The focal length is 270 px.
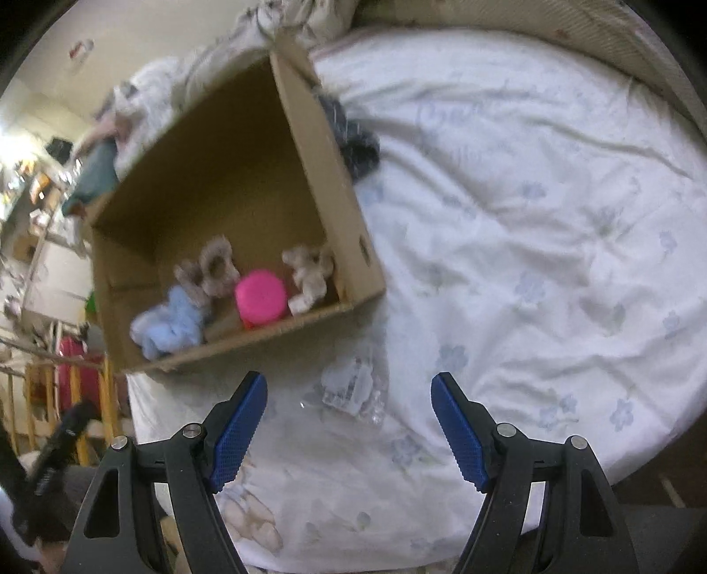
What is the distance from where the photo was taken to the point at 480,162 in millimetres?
195

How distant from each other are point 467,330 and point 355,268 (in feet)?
0.304

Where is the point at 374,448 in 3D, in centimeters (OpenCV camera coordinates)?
(1.7, 10.4, 17.8)

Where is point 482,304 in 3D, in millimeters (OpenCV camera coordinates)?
(91, -1, 173)

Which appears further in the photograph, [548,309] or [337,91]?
[337,91]

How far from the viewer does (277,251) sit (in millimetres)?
238

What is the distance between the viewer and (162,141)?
15.7 cm

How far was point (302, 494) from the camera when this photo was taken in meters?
0.186

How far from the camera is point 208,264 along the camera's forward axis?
0.254m

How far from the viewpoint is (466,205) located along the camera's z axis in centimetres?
20.1

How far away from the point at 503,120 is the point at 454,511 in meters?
0.340

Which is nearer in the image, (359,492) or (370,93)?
(359,492)

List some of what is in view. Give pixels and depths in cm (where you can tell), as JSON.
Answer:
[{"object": "open cardboard box", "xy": [335, 212]}, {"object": "pink soft toy", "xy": [261, 296], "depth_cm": 21.5}, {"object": "cream scrunchie", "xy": [309, 275], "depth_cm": 19.3}, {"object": "beige scrunchie", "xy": [212, 267], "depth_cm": 26.0}, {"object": "blue plush toy", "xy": [170, 324], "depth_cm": 22.9}, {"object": "clear plastic wrapper", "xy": [353, 390]}]

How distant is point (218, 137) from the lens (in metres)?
0.187

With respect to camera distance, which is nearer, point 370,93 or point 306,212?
point 306,212

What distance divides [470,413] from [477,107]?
28.9 centimetres

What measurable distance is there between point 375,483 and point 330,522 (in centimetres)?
5.7

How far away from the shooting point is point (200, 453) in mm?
66
